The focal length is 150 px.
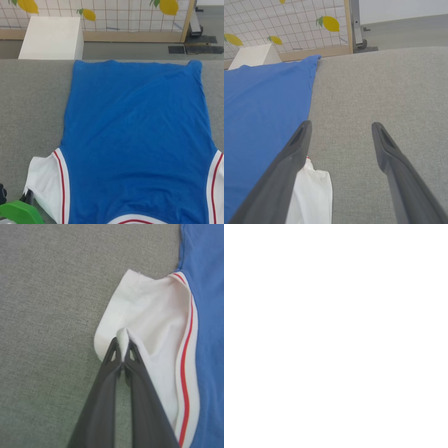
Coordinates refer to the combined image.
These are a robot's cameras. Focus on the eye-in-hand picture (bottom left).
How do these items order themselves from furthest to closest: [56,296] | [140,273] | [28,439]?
[140,273], [56,296], [28,439]

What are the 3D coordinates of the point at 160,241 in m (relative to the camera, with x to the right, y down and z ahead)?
(0.062, -0.120, 0.184)

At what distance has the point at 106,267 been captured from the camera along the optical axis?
6.15 inches

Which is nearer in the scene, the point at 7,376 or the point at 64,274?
the point at 7,376

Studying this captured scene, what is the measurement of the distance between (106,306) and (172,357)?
0.248ft

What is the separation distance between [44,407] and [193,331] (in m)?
0.141

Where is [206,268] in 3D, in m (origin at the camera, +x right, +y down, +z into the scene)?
(0.117, -0.083, 0.178)

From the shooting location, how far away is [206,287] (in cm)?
16.8

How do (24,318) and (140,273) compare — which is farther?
(140,273)

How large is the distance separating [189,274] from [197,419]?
14.8 centimetres

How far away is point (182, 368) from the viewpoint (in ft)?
0.436

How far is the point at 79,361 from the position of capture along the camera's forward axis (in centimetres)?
12.8

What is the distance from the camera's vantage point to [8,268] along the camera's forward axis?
14.0cm

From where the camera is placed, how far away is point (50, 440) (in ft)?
0.377

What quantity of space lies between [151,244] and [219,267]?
0.092 meters

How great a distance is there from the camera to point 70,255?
0.154 meters

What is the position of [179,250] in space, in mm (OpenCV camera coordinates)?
(86, -109, 183)

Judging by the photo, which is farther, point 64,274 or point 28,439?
point 64,274

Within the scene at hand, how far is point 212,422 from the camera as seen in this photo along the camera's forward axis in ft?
0.427

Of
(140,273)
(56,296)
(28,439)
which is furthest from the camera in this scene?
(140,273)

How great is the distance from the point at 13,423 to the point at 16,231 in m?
0.181

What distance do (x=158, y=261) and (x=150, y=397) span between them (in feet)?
0.530

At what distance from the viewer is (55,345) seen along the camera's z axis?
12.8 cm
